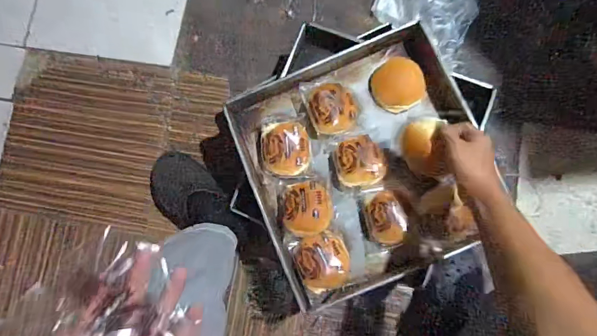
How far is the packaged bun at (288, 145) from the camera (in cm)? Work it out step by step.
Endpoints: (287, 120), (286, 177)
True size ≈ 10.9 cm
Size in the image = √((287 - 286)² + (177 - 120)²) = 57 px
Focal length ≈ 390 px
Depth = focal length · true size / size in the image = 390 · 10.9 / 57 = 74.6 cm
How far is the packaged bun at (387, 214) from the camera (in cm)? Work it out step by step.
Endpoints: (385, 189), (385, 246)
True size ≈ 10.2 cm
Size in the image = 246 - 189 = 57 px
Depth = focal length · true size / size in the image = 390 · 10.2 / 57 = 69.8 cm
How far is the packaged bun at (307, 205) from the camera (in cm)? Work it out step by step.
Endpoints: (307, 180), (307, 235)
True size ≈ 10.2 cm
Size in the image = 235 - 180 = 55 px
Depth = focal length · true size / size in the image = 390 · 10.2 / 55 = 72.3 cm
